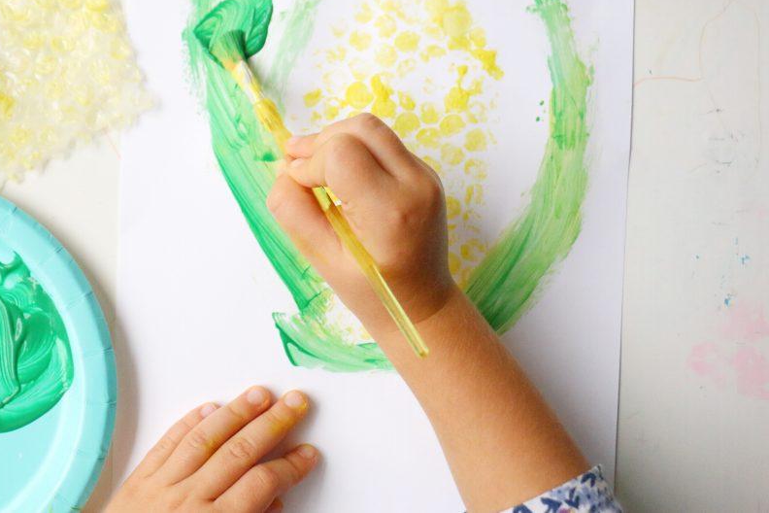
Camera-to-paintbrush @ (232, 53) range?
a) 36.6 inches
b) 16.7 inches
b) 16.7 inches

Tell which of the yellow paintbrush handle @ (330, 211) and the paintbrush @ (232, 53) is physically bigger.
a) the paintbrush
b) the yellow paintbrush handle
a) the paintbrush

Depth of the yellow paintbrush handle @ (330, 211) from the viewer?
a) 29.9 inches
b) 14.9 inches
b) 14.9 inches

